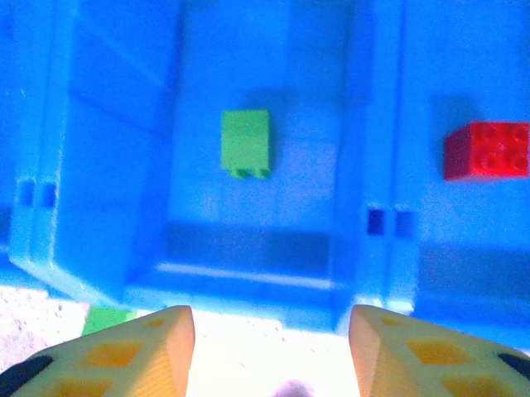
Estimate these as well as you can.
The green plastic lego brick @ (245, 136): lateral and vertical shift needed to align the TCP in inches?
left by 0.6 in, up by 0.7 in
Please report the left/right offset of the low blue plastic tray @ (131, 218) from the gripper.
[a] right by 3.4 in
[b] left by 3.4 in
b
Along the viewing direction, how far away is the red lego brick @ (483, 150)?
[a] 15.7 in
[b] 7.3 in
[c] 3.4 in
[d] 1.6 in
b
how much to nudge the hand left or right for the red lego brick @ (483, 150)
[a] right by 4.9 in
[b] left by 4.9 in
a
Tell me how much farther the gripper must advance to line up with the green plastic lego brick @ (245, 136).
[a] 3.3 in
[b] 1.2 in
[c] 5.4 in
[d] 2.0 in
c
